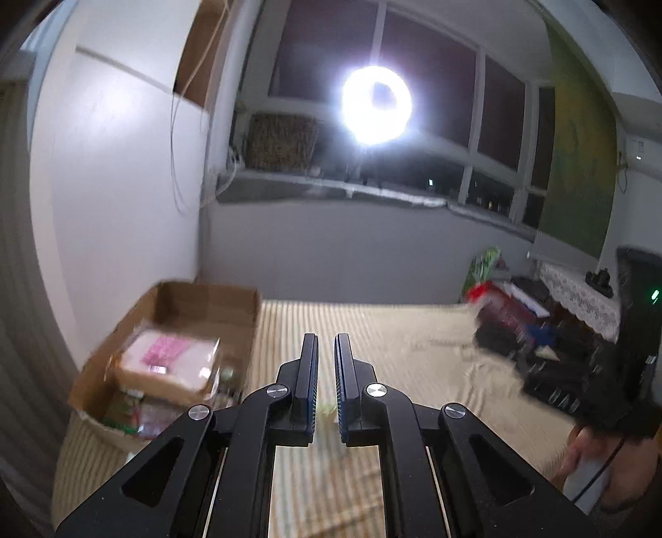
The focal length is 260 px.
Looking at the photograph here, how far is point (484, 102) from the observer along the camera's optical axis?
134.9cm

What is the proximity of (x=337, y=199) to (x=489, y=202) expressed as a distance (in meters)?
1.657

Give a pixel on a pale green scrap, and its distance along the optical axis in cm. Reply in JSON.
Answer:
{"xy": [327, 407], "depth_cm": 26.4}

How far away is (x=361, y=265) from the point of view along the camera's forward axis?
91.7 cm

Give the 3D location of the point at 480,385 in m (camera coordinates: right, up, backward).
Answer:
(0.236, -0.168, -0.309)

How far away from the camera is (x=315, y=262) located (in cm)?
87.9

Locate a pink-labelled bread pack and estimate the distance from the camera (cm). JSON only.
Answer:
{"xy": [170, 363], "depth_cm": 20.3}

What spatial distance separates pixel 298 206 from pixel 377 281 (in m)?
0.410

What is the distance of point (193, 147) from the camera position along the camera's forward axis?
0.522 meters

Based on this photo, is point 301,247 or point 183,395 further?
point 301,247

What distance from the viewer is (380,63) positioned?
118.5cm

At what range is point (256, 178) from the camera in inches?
28.54

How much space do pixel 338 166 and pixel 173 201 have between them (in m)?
1.129

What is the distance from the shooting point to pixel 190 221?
61.4 centimetres

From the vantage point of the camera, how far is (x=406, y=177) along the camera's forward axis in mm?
1550

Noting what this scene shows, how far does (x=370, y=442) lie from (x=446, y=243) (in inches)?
39.76

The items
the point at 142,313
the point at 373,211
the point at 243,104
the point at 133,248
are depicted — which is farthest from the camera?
the point at 243,104

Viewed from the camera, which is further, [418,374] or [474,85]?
[474,85]

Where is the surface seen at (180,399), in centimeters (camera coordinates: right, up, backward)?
(-13.8, -11.8, -19.2)
